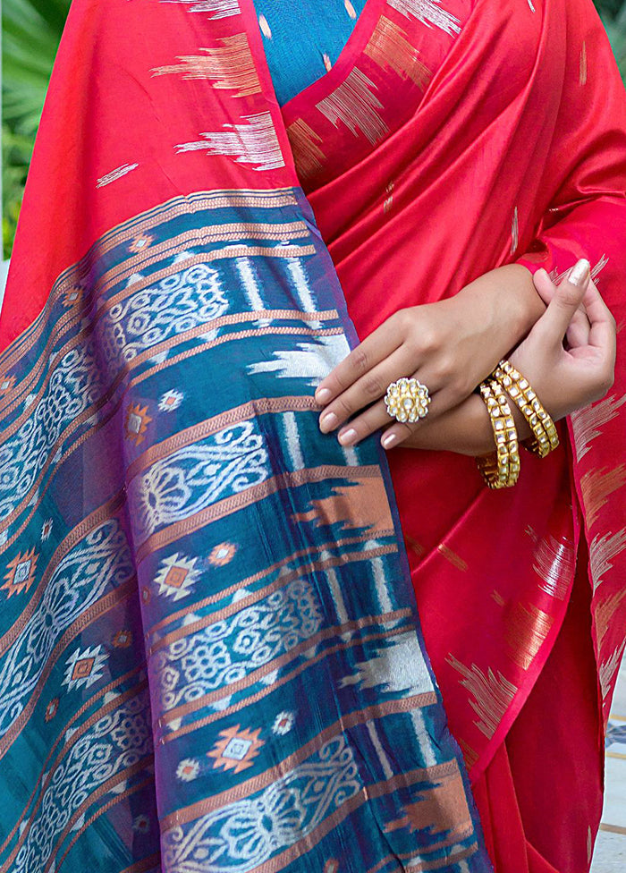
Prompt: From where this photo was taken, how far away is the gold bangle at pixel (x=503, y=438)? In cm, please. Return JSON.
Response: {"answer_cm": 74.3}

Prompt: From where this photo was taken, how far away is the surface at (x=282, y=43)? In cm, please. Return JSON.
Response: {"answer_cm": 75.9}

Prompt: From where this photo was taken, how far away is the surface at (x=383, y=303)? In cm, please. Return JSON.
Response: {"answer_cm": 77.0}

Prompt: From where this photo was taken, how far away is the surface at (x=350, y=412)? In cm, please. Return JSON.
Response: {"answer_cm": 71.0}

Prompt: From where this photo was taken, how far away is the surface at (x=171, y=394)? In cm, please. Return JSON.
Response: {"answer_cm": 70.7}

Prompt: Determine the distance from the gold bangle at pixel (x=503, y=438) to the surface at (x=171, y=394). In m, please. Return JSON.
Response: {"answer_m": 0.190}

